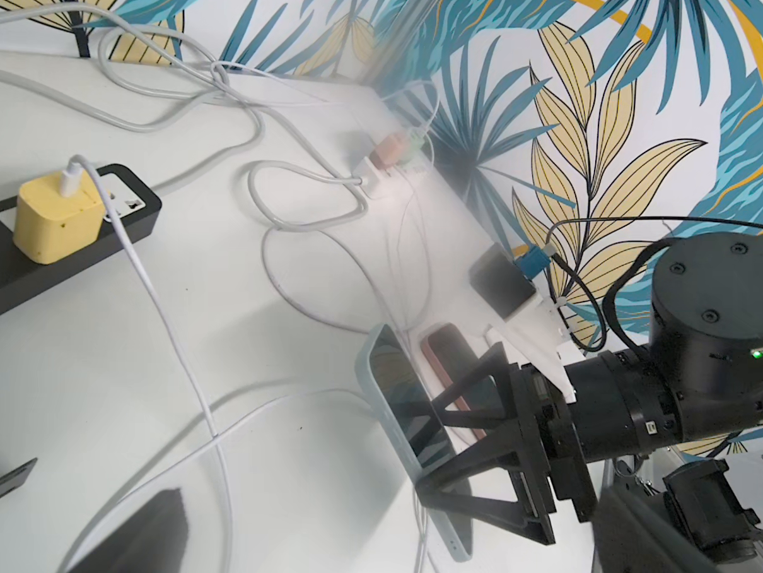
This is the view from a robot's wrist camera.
Query: What forward distance along the gripper's axis separates the fingertips from the phone @ (x=425, y=433)? [m] Just the number.
Result: 0.158
Query: Exercise: find the lateral displacement from the fingertips to the phone @ (x=425, y=433). [m]
Result: right: 0.026
